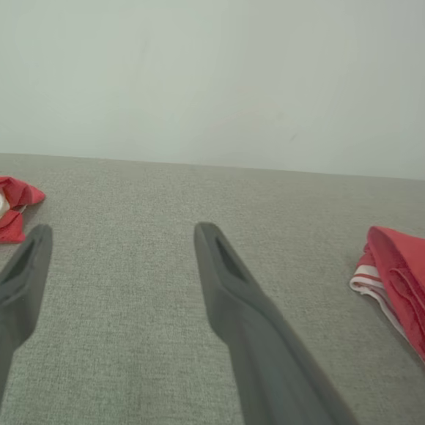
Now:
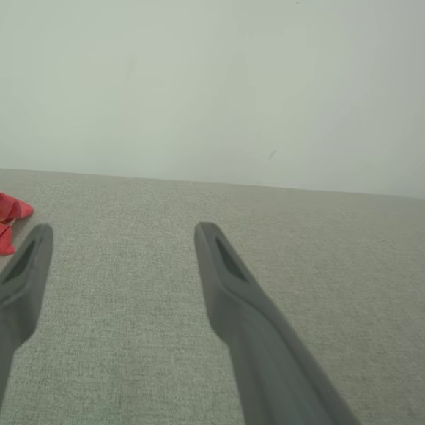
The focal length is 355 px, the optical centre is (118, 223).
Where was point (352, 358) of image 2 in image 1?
[391, 357]
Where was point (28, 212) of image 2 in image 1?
[39, 198]
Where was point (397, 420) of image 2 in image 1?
out of view
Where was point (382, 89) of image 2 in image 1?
[414, 66]
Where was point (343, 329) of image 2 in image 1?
[380, 324]
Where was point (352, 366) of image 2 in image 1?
[391, 366]
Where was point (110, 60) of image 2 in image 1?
[124, 38]
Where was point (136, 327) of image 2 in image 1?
[155, 321]
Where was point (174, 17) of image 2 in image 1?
out of view
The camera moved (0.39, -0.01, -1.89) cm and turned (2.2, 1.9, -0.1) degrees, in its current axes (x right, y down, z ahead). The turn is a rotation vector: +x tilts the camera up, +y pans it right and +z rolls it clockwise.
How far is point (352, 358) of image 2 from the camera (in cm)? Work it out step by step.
In image 1: (391, 357)
Lens distortion: too large to triangulate
Estimated depth ≈ 23.6 cm
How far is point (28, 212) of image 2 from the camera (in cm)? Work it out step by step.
In image 1: (39, 198)
Lens distortion: small
Without the rotation = (39, 198) rotated by (-2.2, -1.9, 0.1) degrees = (27, 211)
Parallax in x = 27 − 28 = -1 px, too small to triangulate
Estimated depth ≈ 36.3 cm
